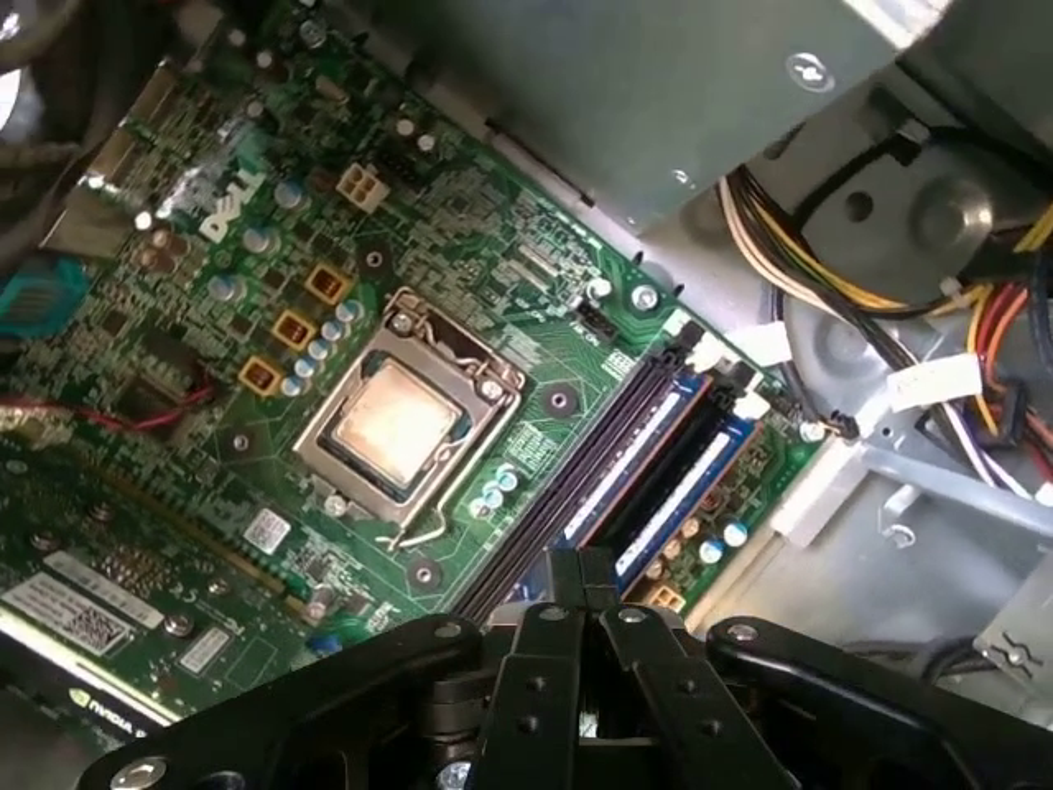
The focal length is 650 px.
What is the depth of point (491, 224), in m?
0.21
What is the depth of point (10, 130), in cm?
13.2
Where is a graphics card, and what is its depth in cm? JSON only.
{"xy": [99, 591], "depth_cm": 16.5}
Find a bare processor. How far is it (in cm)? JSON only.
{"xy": [395, 418], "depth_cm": 20.9}
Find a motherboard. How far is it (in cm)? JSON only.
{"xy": [492, 313], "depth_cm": 21.1}
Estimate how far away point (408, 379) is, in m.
0.21
